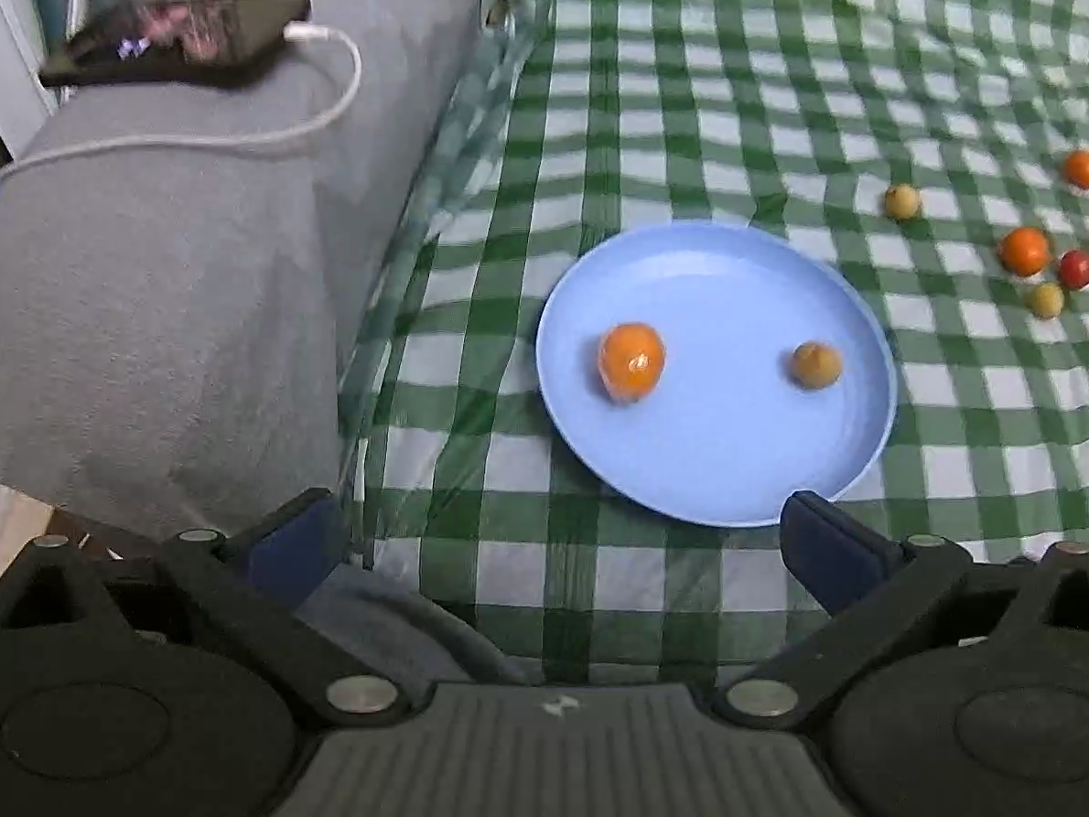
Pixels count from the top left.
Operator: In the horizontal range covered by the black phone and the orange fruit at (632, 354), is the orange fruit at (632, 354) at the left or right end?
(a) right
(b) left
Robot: (a) right
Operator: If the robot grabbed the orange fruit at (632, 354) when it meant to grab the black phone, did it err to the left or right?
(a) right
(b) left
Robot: (a) right
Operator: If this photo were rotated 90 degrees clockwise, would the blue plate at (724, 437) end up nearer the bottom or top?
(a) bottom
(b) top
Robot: (a) bottom
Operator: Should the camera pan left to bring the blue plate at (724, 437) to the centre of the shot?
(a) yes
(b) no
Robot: (b) no
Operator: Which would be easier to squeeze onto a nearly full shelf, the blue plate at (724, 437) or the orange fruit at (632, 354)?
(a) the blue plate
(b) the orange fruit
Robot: (b) the orange fruit
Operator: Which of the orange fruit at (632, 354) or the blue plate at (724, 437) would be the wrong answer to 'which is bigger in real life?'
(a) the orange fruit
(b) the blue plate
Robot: (a) the orange fruit
